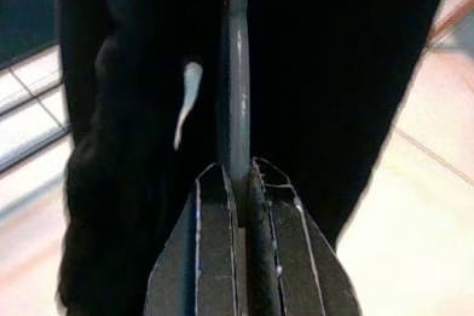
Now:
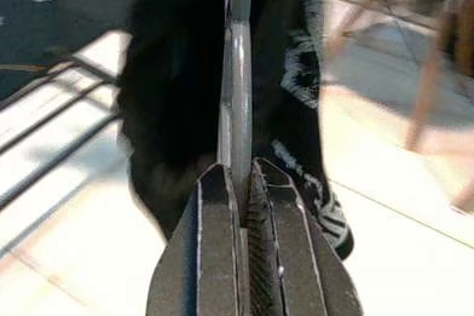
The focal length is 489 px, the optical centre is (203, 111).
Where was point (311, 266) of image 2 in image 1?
on the gripper
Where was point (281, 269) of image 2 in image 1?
on the gripper
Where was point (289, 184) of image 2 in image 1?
on the gripper
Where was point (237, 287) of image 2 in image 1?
on the gripper
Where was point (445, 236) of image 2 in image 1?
out of view
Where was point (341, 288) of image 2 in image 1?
on the gripper
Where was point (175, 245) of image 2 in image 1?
on the gripper
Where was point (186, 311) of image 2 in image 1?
on the gripper
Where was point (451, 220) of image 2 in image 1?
out of view
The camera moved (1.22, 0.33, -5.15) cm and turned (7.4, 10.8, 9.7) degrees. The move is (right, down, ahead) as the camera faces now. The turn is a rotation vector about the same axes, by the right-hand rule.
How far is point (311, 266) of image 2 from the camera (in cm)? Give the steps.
Match in image 1: it moves with the camera, so can't triangulate
Depth ≈ 7.3 cm
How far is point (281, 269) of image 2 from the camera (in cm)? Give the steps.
Match in image 1: it moves with the camera, so can't triangulate
Depth ≈ 7.2 cm
